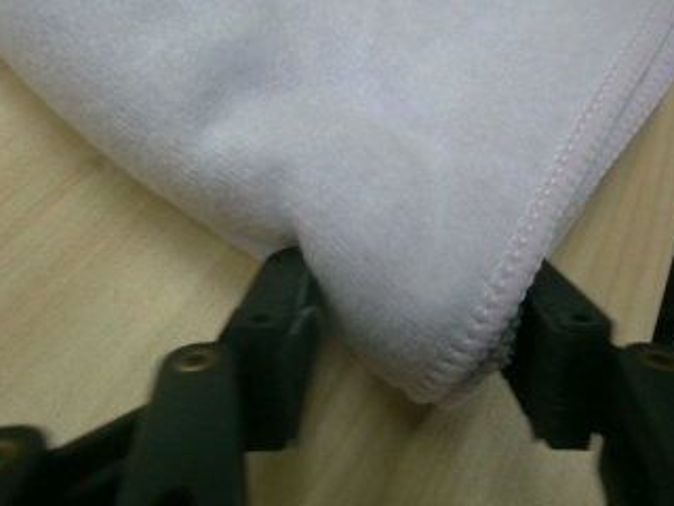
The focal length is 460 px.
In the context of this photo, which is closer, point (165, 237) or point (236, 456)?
point (236, 456)

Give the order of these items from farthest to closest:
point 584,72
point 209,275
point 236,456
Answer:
point 584,72 > point 209,275 > point 236,456

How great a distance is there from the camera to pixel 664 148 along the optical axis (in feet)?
0.497

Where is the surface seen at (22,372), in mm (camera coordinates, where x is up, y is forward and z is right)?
(-25, 100, -67)

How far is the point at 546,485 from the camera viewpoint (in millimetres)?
106

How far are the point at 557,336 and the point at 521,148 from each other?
0.052 metres

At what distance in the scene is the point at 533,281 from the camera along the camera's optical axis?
0.084 metres

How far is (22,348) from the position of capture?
0.335 ft

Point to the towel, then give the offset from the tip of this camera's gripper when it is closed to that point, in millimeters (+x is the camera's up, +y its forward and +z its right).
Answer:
(386, 159), offset (28, -14, -4)

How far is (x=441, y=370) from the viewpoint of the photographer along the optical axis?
0.084m

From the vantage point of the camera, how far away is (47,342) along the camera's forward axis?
0.104 m

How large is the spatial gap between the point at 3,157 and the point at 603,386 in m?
0.146

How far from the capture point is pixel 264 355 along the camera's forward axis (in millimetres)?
72

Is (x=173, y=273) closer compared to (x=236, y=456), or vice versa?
(x=236, y=456)

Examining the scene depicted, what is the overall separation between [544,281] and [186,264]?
73 mm

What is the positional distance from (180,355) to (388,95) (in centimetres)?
8.6

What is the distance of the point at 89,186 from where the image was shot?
0.113 m

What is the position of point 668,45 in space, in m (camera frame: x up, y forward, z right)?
(0.061, 0.129, 0.097)
